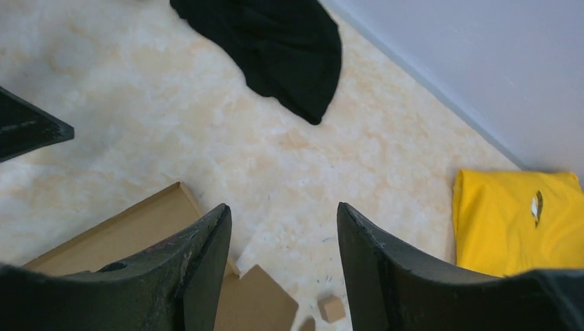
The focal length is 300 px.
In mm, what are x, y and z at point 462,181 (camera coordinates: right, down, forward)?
(282, 22, 490)

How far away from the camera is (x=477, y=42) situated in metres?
0.458

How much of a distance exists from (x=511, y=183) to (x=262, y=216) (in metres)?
0.419

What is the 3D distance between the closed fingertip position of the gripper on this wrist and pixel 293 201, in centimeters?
27.6

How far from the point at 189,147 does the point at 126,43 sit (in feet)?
0.547

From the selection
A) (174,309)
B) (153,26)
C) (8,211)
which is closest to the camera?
(174,309)

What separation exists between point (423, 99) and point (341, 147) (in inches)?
8.01

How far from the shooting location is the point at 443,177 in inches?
20.36

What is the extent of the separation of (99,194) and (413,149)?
47.0cm

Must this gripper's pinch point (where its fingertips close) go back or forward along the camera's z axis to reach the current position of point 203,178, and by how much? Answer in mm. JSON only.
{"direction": "forward", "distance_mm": 244}

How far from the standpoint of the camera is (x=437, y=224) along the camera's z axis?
491 millimetres

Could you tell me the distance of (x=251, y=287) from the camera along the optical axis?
364 millimetres

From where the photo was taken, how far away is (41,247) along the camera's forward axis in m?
0.324

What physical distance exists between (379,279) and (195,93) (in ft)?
1.292

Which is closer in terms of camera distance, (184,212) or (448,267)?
(448,267)

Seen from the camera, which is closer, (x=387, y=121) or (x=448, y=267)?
(x=448, y=267)

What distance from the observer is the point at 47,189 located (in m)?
0.338

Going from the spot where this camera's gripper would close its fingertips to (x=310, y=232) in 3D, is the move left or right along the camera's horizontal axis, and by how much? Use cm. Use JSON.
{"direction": "right", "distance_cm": 2.9}

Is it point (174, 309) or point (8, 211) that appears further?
point (8, 211)

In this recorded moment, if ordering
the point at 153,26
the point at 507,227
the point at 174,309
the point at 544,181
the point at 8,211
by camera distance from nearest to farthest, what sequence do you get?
the point at 174,309 < the point at 8,211 < the point at 153,26 < the point at 507,227 < the point at 544,181

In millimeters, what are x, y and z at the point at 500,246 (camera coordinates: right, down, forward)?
(324, 123, 459)

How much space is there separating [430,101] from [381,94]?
0.341 feet

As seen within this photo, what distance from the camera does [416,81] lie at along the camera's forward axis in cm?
54.7

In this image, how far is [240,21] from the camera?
426mm

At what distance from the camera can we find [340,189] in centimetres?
45.1

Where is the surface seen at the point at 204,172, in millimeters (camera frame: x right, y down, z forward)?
(-117, 6, 395)

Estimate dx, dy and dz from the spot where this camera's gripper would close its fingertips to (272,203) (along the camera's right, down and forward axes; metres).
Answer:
(-0.024, 0.030, 0.265)
